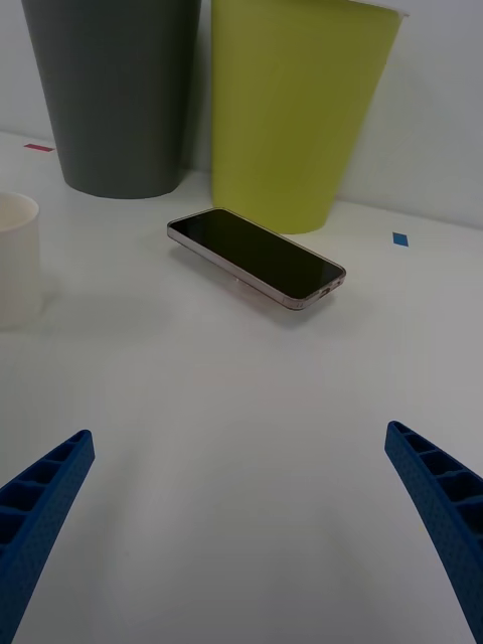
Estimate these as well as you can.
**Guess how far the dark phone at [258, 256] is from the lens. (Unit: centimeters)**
35.0

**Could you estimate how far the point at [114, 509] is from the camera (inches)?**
7.9

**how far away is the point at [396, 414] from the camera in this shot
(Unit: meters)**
0.277

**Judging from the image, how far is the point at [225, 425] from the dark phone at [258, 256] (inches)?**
6.3

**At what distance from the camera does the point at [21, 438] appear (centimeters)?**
22.5

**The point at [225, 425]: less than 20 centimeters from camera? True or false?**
false

